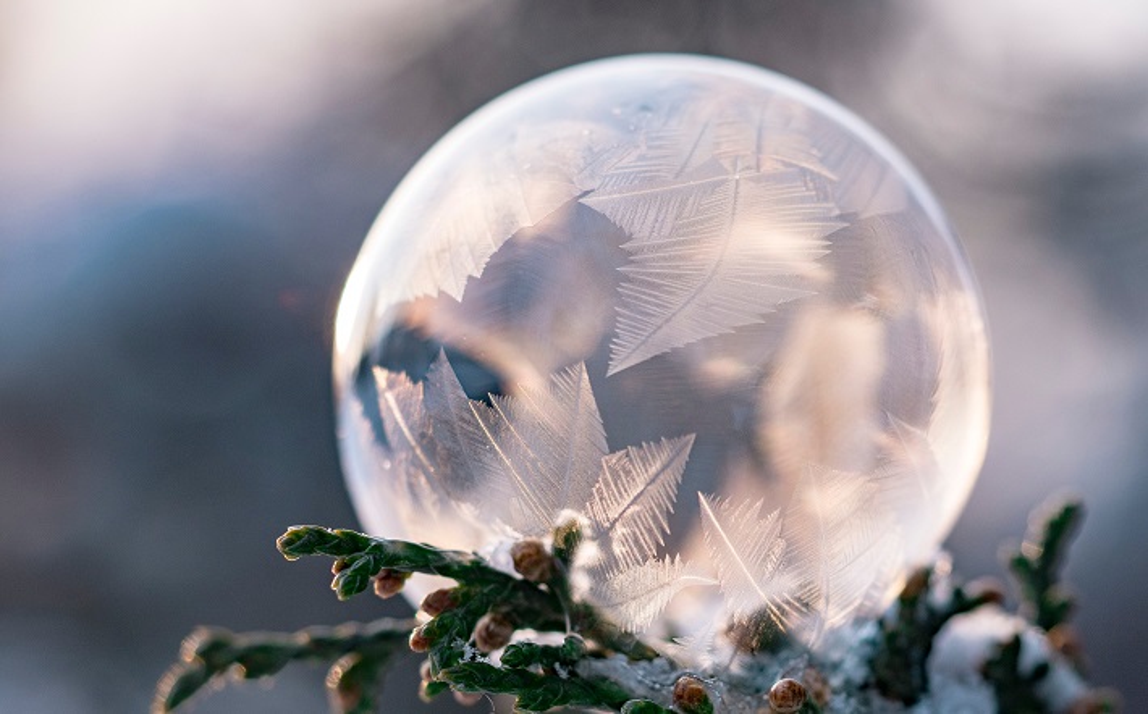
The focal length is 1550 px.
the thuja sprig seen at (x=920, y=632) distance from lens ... 117mm
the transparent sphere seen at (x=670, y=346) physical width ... 43mm
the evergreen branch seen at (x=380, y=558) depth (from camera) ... 103mm
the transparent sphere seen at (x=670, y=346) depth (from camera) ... 99mm
